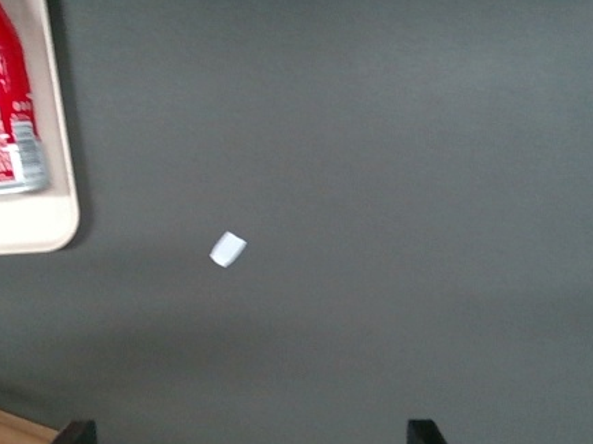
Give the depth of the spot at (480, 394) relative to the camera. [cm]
47.8 centimeters.
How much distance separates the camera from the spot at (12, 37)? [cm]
38.9 centimeters.
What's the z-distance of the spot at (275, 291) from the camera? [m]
0.458 meters.
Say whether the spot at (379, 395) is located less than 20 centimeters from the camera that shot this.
No.
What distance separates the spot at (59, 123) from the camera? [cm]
42.5 centimeters.
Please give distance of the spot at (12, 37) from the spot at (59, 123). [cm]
7.0 centimeters.
